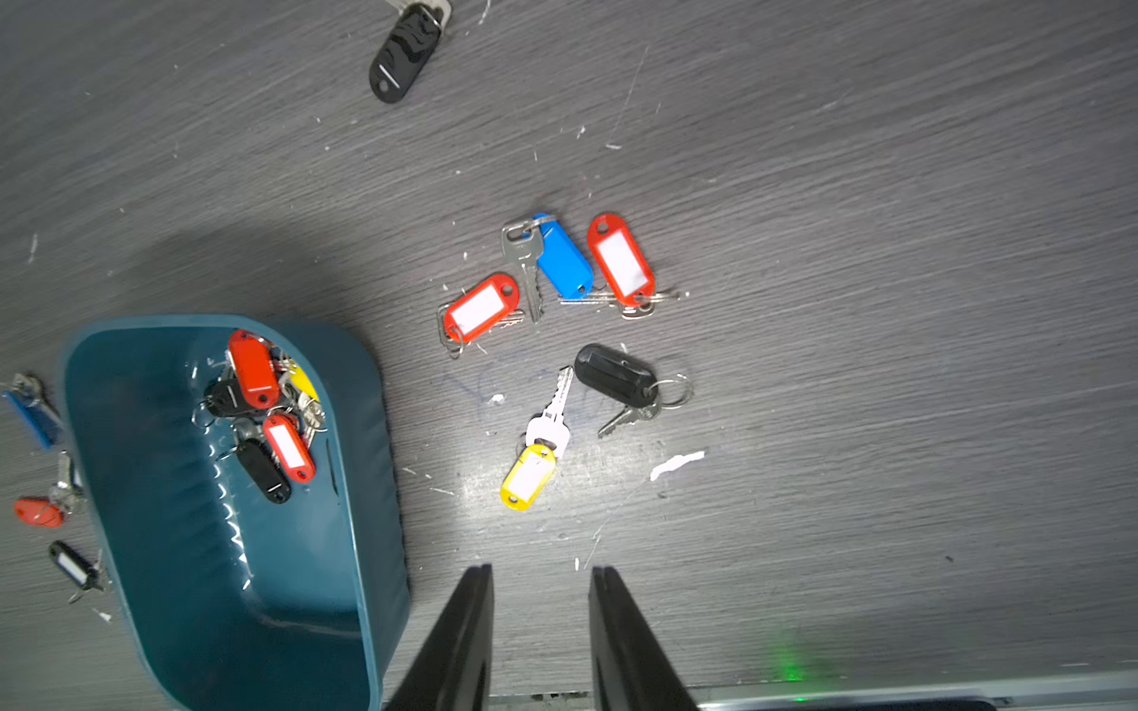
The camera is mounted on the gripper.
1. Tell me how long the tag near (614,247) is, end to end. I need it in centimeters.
4.5
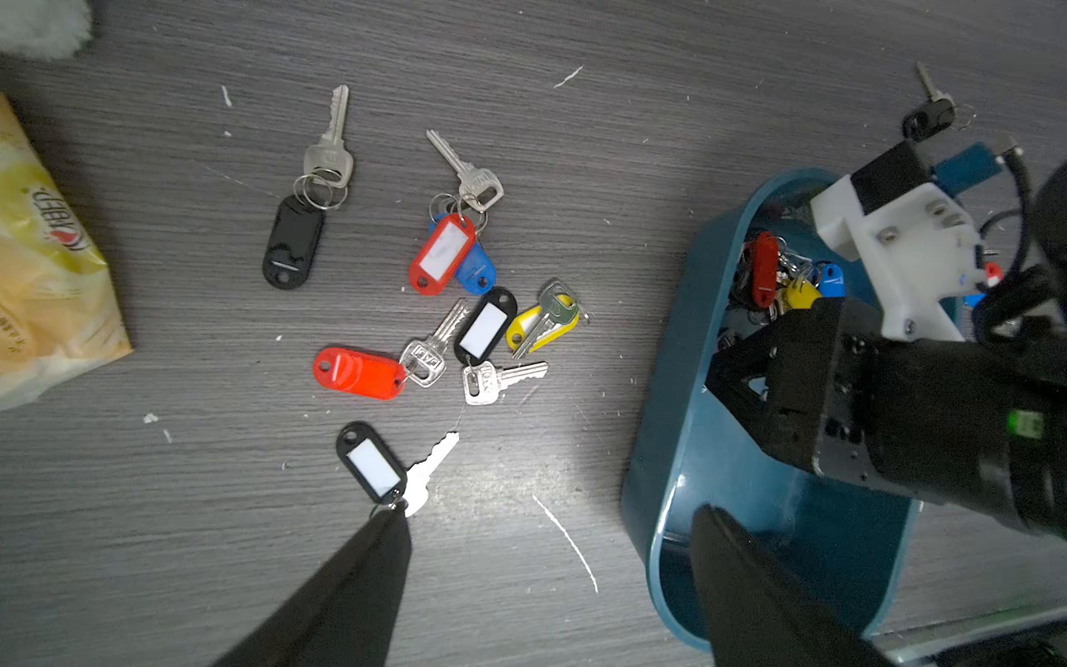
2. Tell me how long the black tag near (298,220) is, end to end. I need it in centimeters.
4.5
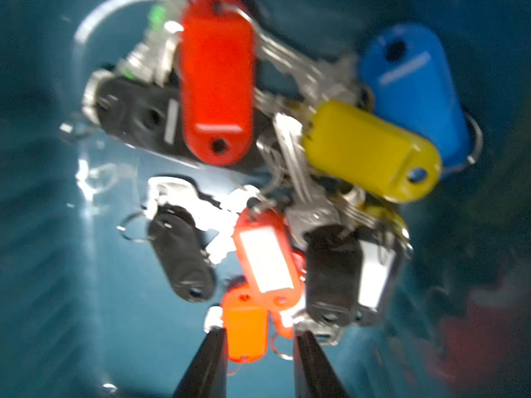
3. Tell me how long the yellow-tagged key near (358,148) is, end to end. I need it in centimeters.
4.2
